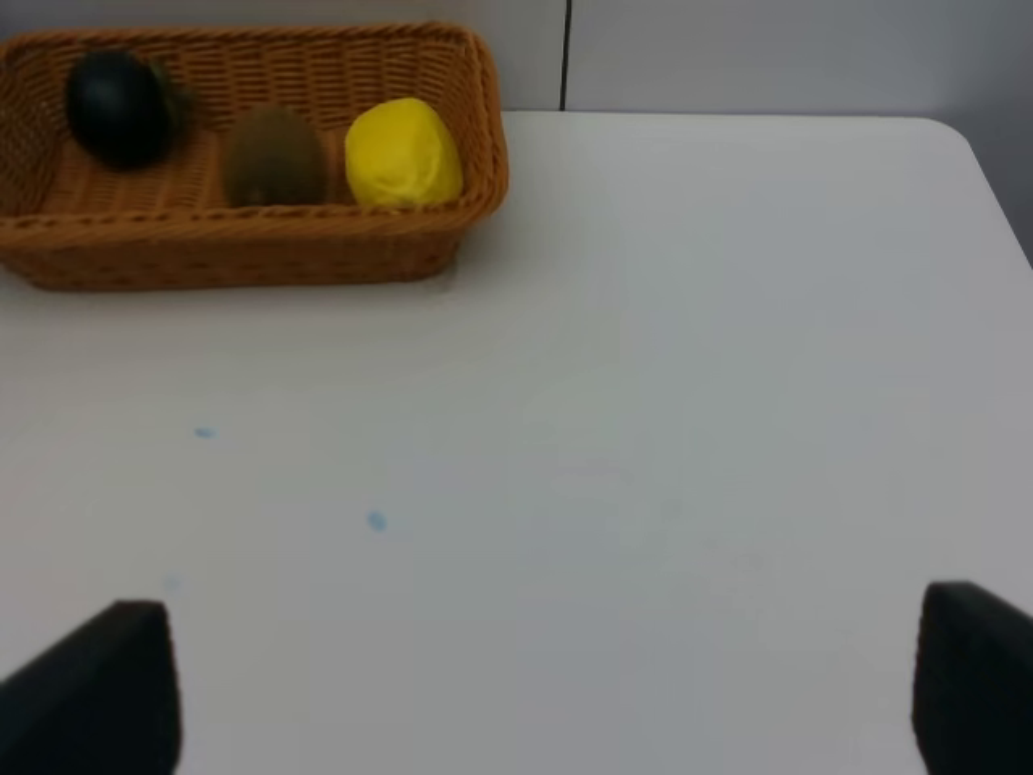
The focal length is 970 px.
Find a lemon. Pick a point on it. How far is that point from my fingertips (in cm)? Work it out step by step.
Where the fingertips would meet: at (552, 643), depth ≈ 12.0 cm
Lemon: at (399, 146), depth ≈ 46.6 cm
Ahead = object depth − fingertip depth = 46.6 − 12.0 = 34.6 cm
Right of the fingertips ≈ -5.9 cm
Down from the fingertips ≈ -14.9 cm
Distance = √(ahead² + right² + down²) = √(34.6² + (-5.9)² + (-14.9)²) = 38.1 cm
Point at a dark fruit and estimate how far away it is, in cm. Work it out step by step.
Location: (120, 105)
Opposite edges: (121, 50), (121, 168)
Span in pixels = 168 − 50 = 118 px
Actual span ≈ 5.9 cm
Depth = focal length × actual span / span in pixels = 970 × 5.9 / 118 = 48.5 cm
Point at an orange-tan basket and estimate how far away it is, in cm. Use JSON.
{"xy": [84, 226], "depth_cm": 42.1}
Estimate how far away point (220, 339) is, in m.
0.467
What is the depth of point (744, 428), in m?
0.436
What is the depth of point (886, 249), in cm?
52.1
